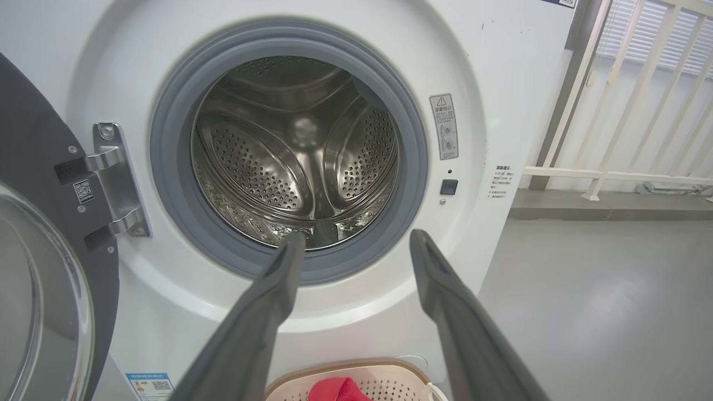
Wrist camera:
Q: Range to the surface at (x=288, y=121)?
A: 61.4 centimeters.
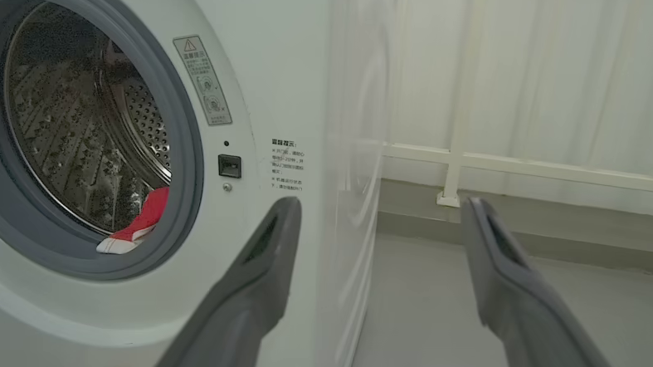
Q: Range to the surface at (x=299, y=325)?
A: 41.6 centimeters.
